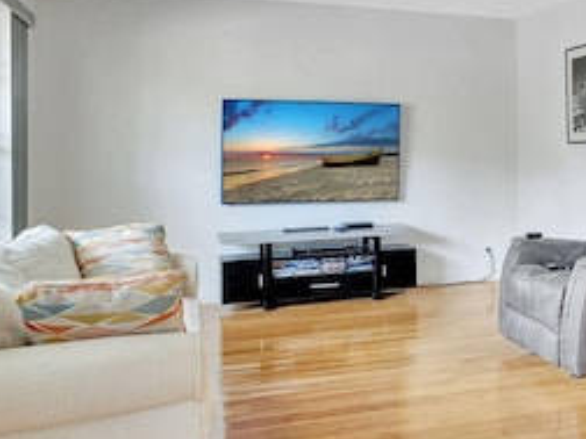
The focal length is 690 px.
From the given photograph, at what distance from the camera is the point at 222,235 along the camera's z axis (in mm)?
5179

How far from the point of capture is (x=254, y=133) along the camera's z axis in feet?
17.5

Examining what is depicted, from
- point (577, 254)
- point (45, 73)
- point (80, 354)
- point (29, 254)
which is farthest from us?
point (45, 73)

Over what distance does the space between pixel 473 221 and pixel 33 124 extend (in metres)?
3.36

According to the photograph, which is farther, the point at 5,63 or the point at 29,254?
the point at 5,63

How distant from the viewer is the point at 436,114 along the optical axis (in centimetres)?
559

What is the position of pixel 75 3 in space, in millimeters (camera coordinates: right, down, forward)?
(-1476, -1546, 5175)

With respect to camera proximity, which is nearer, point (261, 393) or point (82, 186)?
point (261, 393)

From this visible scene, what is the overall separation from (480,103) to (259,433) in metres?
3.70

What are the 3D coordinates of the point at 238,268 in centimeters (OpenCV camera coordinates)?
(-34, 32, 514)

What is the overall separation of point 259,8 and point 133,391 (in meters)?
3.94

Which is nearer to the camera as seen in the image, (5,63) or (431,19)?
(5,63)

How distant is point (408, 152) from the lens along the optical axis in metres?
5.60

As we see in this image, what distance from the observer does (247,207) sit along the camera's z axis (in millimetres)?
5463

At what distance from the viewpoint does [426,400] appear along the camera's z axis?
10.2ft

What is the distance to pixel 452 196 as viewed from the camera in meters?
5.67

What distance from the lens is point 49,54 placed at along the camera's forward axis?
5181mm

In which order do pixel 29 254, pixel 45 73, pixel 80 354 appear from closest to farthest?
pixel 80 354 < pixel 29 254 < pixel 45 73

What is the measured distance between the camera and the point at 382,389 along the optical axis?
331 cm

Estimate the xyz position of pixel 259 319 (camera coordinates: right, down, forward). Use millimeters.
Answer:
(-179, 645, 4850)

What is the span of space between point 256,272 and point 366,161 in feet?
3.97

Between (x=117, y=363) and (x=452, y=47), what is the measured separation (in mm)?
4401

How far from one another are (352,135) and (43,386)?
3836 mm
